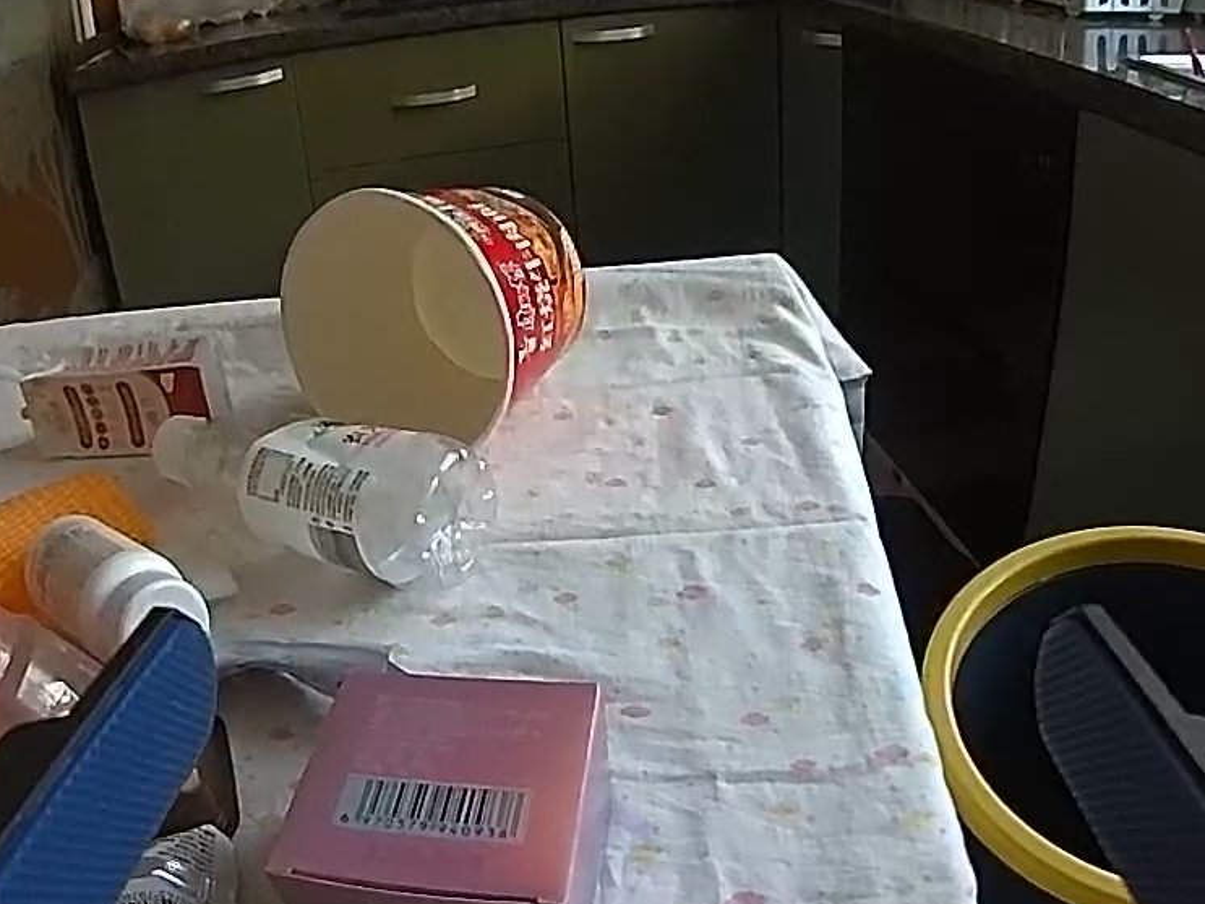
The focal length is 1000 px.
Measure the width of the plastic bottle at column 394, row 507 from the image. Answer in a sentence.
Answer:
I'd estimate 2.2 in.
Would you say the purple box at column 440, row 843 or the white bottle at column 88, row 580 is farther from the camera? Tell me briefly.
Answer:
Probably the white bottle.
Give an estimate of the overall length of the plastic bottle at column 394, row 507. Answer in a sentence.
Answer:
It's 4.2 in long.
